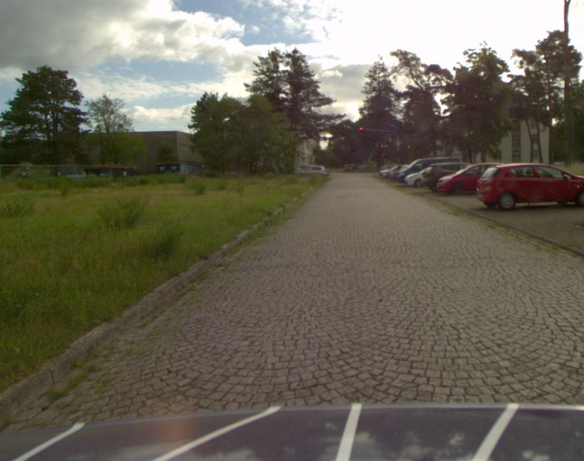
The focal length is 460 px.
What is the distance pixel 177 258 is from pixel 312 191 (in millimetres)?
21706

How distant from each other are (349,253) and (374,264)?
1.02m

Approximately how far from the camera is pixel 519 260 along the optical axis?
7.29 m

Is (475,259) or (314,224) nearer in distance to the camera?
(475,259)

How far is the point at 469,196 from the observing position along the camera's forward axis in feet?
68.4

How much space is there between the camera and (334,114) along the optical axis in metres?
75.5

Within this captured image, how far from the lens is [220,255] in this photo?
8.90 m

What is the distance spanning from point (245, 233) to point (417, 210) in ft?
22.4

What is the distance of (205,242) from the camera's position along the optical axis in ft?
31.1

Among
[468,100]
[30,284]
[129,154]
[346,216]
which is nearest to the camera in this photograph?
[30,284]

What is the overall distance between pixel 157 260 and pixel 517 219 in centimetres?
970

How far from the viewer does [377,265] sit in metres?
7.51

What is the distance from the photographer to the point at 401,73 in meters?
67.2

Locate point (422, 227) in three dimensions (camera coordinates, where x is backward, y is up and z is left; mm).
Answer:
(-11151, 53, -3296)

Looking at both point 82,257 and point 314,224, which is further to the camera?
point 314,224

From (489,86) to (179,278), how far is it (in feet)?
222

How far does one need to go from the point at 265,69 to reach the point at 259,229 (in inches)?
2511

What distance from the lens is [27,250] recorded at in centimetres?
837

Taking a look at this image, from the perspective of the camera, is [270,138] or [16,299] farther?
[270,138]

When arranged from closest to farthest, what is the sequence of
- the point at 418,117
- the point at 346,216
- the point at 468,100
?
the point at 346,216, the point at 468,100, the point at 418,117

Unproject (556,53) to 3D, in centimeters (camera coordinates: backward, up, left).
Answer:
(-4879, 2072, -3143)

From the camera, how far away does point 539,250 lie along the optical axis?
27.1ft

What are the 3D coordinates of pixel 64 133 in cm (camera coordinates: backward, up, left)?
(-7757, 1566, 3497)
